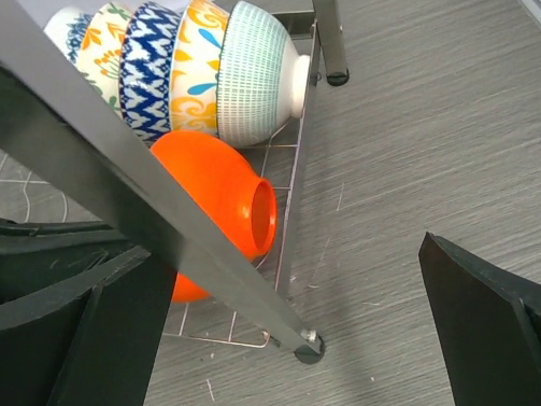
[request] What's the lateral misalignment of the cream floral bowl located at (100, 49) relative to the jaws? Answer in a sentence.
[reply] Taken left-right from the claw, the cream floral bowl located at (100, 49) is located 0.147m left.
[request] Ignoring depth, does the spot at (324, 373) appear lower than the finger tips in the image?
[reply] Yes.
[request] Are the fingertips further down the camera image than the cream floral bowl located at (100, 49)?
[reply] Yes.
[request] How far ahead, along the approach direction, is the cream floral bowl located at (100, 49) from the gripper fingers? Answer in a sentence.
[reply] Counting only the direction the gripper points, the cream floral bowl located at (100, 49) is ahead of the jaw tips by 0.197m.
